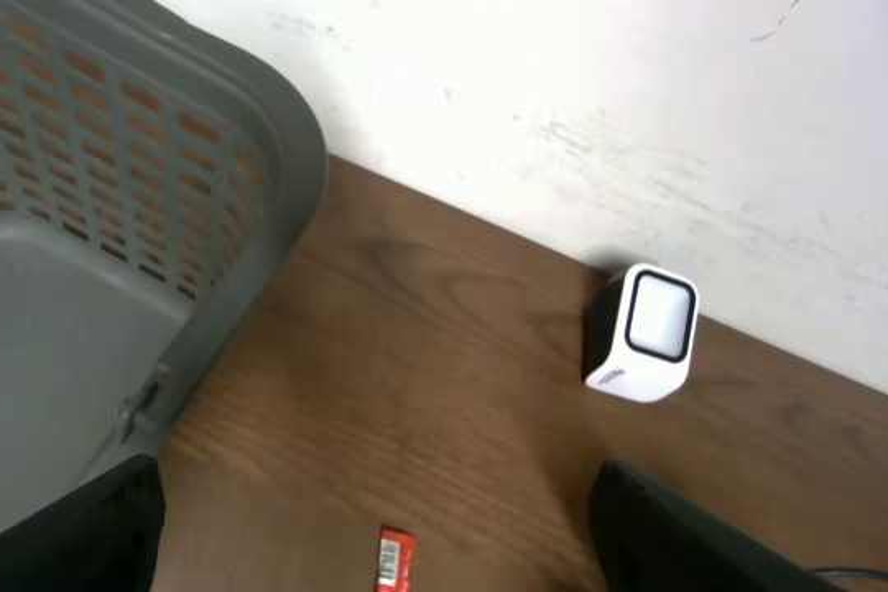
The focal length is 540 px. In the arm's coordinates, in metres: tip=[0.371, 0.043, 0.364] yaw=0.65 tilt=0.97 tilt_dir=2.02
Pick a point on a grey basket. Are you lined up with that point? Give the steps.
Grey basket: pixel (84, 158)
Where the gripper would land if lowered straight down: (232, 553)
Gap right in the image ≈ -0.144 m
Gap up in the image ≈ 0.245 m
Image right, in the arm's axes = (cos(yaw), sin(yaw)) = (cos(0.65), sin(0.65)) = (0.796, 0.605)
Image up, in the arm's axes = (-sin(yaw), cos(yaw)) = (-0.605, 0.796)
Move = gap right × image right + gap up × image up = -0.144 × (0.796, 0.605) + 0.245 × (-0.605, 0.796) = (-0.263, 0.108) m
Target = tip + move = (0.371, 0.043) + (-0.263, 0.108) = (0.108, 0.151) m
Length of the move = √((-0.263)² + 0.108²) = 0.284 m
Lined up (within 0.02 m)? 0.284 ≥ 0.02, so no
